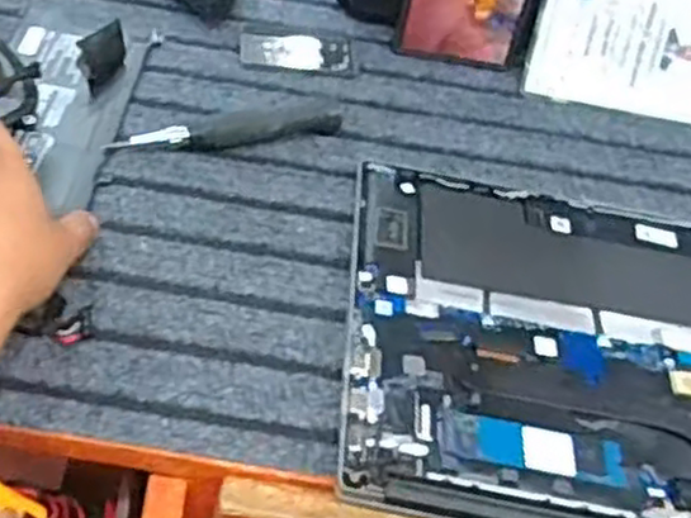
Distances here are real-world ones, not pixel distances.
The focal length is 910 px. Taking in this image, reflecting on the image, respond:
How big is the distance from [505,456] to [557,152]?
0.241 metres

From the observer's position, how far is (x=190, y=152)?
1.765ft

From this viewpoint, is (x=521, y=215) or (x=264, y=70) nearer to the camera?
(x=521, y=215)

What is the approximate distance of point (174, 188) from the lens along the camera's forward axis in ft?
1.700

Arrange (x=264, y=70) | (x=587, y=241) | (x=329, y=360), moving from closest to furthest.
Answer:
1. (x=329, y=360)
2. (x=587, y=241)
3. (x=264, y=70)

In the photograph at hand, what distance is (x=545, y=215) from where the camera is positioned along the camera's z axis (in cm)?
55.0

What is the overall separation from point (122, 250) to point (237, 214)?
0.235 ft

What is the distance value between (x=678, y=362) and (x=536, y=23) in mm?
256

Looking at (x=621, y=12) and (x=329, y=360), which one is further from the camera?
(x=621, y=12)

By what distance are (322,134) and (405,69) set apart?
3.89 inches

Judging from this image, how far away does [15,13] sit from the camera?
586 mm

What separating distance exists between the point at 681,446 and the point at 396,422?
13.8 cm

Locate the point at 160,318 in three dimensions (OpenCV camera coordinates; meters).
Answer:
(-0.095, 0.030, 0.457)

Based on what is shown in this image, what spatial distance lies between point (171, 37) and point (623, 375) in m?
0.348

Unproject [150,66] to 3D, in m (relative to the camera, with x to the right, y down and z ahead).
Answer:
(-0.128, -0.127, 0.576)

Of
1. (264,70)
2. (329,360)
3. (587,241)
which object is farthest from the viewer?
(264,70)

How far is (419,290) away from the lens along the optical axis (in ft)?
1.611

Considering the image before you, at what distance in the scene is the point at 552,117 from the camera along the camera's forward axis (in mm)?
629

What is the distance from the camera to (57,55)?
56.0 centimetres

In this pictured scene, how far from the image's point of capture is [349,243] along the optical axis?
1.676 feet

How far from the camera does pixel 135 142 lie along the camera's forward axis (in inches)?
20.57

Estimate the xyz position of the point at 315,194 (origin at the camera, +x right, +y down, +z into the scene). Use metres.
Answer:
(-0.019, -0.039, 0.537)
